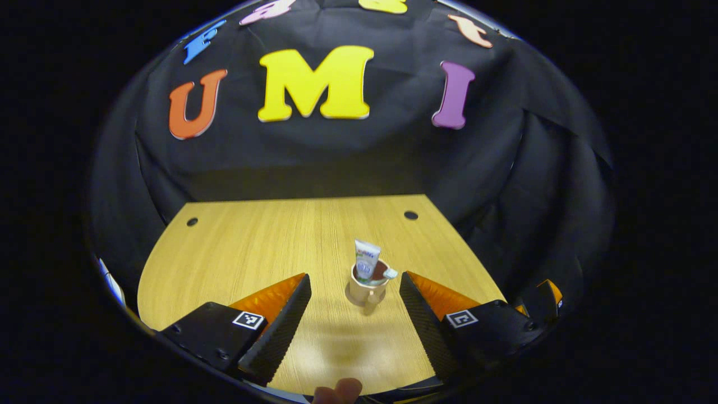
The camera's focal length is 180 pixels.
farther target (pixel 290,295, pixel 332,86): pixel 332,86
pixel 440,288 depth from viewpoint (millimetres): 111
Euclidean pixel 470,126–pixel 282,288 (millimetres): 590
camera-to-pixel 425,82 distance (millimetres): 319
